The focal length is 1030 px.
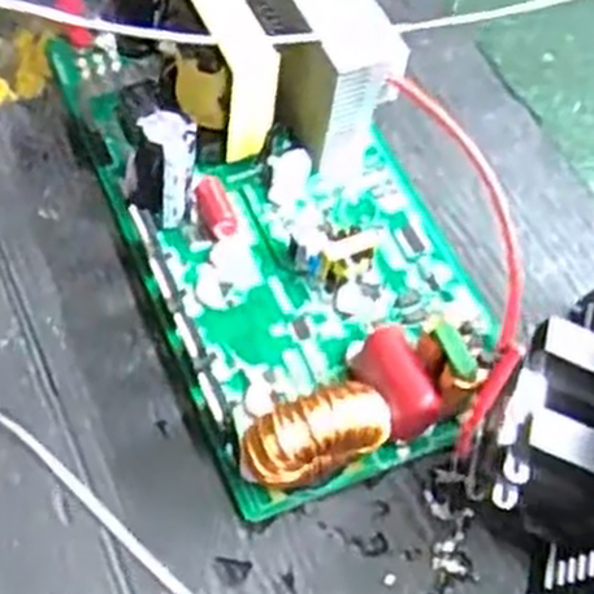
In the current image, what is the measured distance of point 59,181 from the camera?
1.104ft

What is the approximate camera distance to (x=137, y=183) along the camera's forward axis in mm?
336

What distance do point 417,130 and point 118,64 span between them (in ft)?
0.35

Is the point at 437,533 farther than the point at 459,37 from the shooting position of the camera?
No

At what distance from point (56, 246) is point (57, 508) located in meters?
0.09

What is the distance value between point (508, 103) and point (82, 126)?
0.15m

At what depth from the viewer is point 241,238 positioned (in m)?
0.33

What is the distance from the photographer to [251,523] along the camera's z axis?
29.0 cm

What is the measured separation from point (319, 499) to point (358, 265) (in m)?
0.07

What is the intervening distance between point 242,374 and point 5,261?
8.6 cm

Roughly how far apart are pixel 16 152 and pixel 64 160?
0.70 inches

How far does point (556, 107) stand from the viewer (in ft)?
1.23

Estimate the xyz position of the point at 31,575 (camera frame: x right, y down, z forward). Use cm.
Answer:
(-7.2, 7.5, 27.8)

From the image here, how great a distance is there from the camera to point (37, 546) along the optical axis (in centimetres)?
28.2

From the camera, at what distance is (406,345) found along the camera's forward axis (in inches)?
11.64

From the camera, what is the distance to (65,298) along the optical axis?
1.045 feet

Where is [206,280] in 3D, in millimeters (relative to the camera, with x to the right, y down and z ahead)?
(-29, -5, 320)

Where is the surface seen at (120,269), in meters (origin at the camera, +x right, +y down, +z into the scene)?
(-0.056, -0.009, 0.322)

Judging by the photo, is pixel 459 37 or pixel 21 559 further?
pixel 459 37

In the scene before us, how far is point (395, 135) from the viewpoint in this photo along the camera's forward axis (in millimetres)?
360
